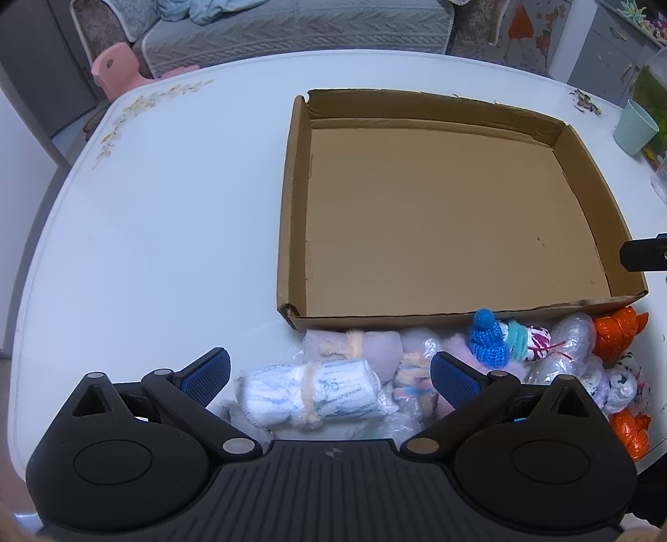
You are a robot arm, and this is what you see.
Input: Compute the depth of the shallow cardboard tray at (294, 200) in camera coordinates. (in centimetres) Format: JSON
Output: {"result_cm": 22.2}
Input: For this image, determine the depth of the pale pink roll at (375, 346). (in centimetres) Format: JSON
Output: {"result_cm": 19.3}
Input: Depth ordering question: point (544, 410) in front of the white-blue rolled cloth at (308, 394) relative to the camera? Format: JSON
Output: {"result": true}
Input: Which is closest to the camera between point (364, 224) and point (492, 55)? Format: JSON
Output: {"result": "point (364, 224)"}
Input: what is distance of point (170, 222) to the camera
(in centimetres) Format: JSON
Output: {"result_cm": 27.5}
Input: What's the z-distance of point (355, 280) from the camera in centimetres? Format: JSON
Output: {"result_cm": 23.8}
